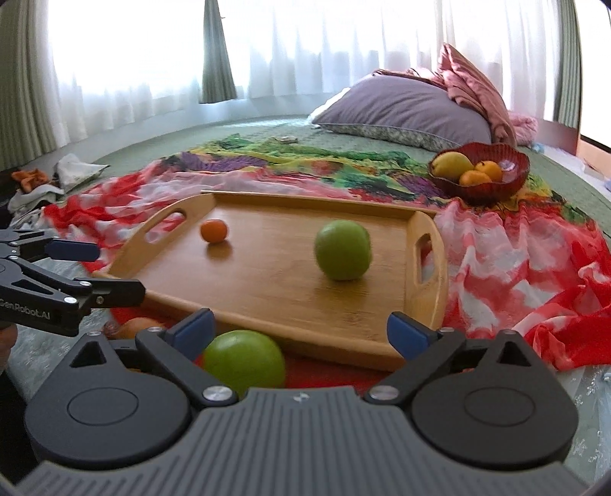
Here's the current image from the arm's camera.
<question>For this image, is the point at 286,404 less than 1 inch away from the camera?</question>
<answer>No.</answer>
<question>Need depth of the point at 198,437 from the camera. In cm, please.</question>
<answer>About 4 centimeters.</answer>
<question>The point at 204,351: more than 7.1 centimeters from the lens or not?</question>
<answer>Yes.</answer>
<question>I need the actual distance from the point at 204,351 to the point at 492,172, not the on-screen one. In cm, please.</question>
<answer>About 56 centimeters.</answer>
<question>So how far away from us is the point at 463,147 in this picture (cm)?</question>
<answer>About 56 centimeters.</answer>
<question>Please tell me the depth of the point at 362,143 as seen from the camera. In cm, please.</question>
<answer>About 87 centimeters.</answer>
